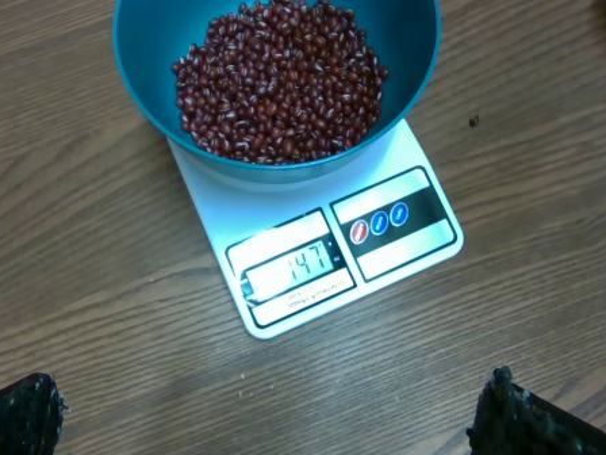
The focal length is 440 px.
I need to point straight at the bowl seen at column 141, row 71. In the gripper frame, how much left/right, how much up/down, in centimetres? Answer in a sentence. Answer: To center the bowl seen at column 141, row 71 on the tool axis, the gripper moves 7.3 centimetres to the left and 5.2 centimetres up.
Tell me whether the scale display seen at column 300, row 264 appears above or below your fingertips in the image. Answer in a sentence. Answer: In the image, the scale display seen at column 300, row 264 is above the fingertips.
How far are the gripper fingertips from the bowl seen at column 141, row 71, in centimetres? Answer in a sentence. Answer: The gap between the jaw tips and the bowl seen at column 141, row 71 is about 20.5 centimetres.
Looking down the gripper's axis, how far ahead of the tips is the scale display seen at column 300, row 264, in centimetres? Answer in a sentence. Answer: Depth-wise, along the approach, the scale display seen at column 300, row 264 lies in front of the fingers by 17.5 centimetres.
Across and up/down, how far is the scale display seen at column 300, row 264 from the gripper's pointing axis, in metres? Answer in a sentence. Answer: The in-plane displacement from the gripper axis to the scale display seen at column 300, row 264 amounts to 0.016 metres to the right and 0.062 metres down.
